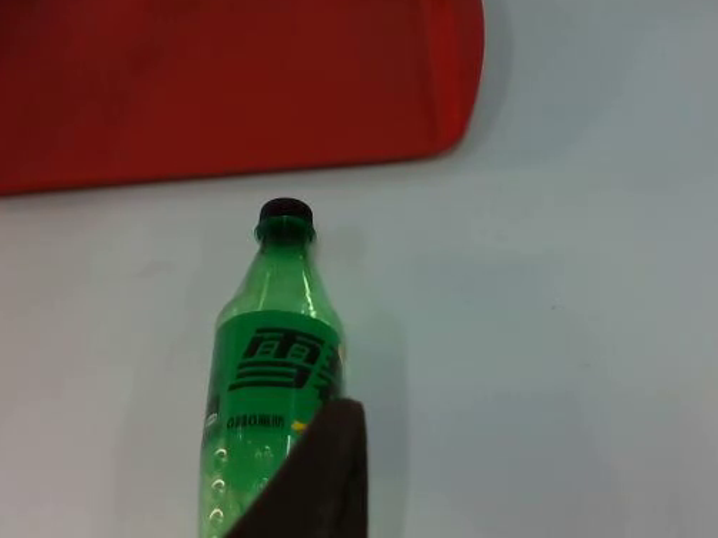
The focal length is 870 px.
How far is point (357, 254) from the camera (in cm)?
48.6
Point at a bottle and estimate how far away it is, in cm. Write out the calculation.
Location: (277, 358)
Edge pixels: (213, 364), (342, 379)
Span in the image = sqrt((342 - 213)^2 + (379 - 364)^2) = 130 px
True span: about 5.8 cm
Depth = focal length * true span / span in the image = 870 * 5.8 / 130 = 38.8 cm
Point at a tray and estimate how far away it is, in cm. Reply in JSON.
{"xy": [321, 42], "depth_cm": 60.1}
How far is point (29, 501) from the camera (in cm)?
40.5
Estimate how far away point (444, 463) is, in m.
0.406
